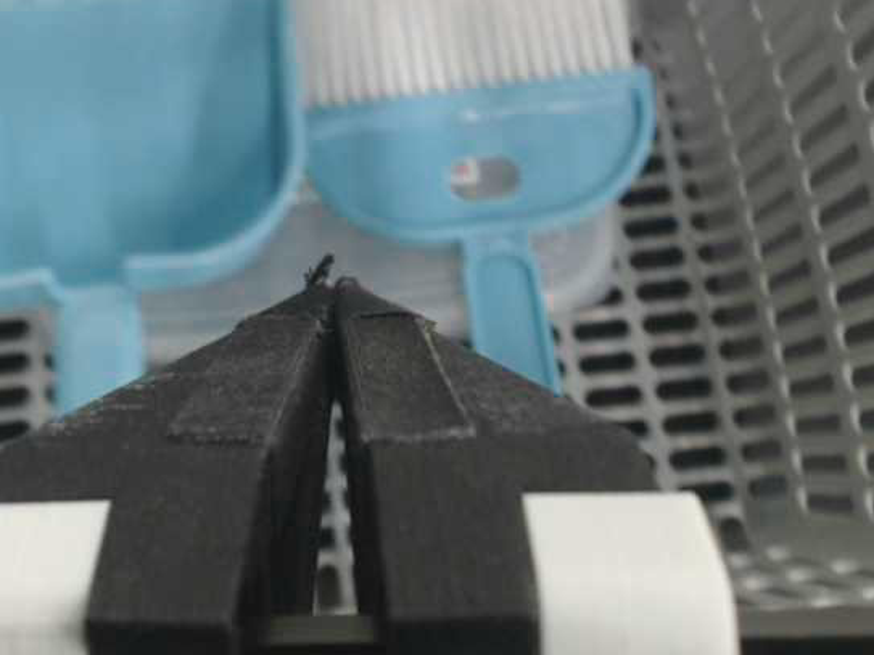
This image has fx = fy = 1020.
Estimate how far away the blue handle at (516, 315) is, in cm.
34.0
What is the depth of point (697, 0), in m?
0.443
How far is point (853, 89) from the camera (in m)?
0.343
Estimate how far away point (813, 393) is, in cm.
38.3
